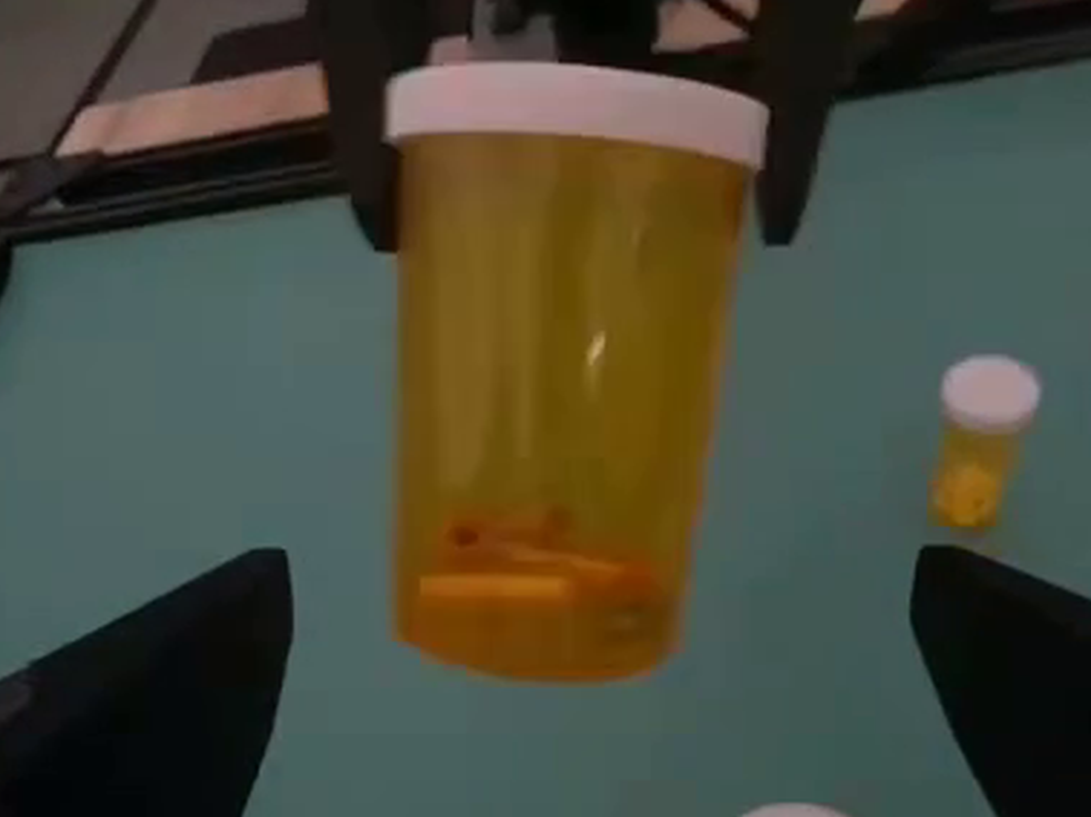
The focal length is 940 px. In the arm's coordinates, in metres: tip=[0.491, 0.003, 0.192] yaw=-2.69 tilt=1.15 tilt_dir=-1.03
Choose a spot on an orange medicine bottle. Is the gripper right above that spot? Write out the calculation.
Orange medicine bottle: pixel (565, 378)
Spot straight below the gripper: (606, 593)
Error right in the picture ~ -0.001 m
Error up in the picture ~ 0.010 m
Picture right, in the arm's axes = (cos(yaw), sin(yaw)) = (cos(-2.69), sin(-2.69)) = (-0.900, -0.436)
Picture up, in the arm's axes = (-sin(yaw), cos(yaw)) = (0.436, -0.900)
Move = error right * picture right + error up * picture up = -0.001 * (-0.900, -0.436) + 0.010 * (0.436, -0.900) = (0.005, -0.009) m
Goal = tip + move = (0.491, 0.003) + (0.005, -0.009) = (0.496, -0.006) m
Length of the move = sqrt(0.005**2 + (-0.009)**2) = 0.010 m
Lined up (within 0.02 m)? 0.010 < 0.02, so yes
